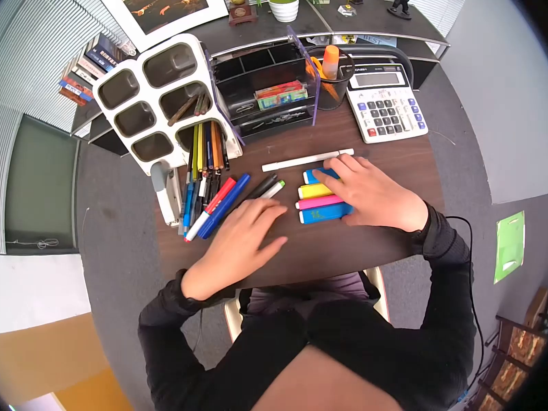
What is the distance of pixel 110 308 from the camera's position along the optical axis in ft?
4.15

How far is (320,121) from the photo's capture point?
36.7 cm

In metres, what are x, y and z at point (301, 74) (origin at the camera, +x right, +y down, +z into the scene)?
(0.047, -0.201, 0.279)

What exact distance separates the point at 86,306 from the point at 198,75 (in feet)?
7.61

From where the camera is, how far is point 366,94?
0.34 metres

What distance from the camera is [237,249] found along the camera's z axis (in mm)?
259

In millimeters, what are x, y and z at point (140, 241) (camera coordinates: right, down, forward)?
(-902, 257, 1211)

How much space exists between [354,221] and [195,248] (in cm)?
28.8

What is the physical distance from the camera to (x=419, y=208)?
22.5 centimetres

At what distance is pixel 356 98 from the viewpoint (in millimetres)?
341

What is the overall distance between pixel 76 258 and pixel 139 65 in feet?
7.10

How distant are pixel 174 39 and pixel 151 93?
96 millimetres

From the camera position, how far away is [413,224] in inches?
9.02

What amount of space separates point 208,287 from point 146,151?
0.29m

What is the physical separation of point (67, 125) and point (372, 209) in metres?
2.45

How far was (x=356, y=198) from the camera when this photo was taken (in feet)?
0.89

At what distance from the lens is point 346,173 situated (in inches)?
11.15

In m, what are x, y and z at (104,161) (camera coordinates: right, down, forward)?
(-1.430, -0.375, 1.334)

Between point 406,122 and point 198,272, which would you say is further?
point 406,122
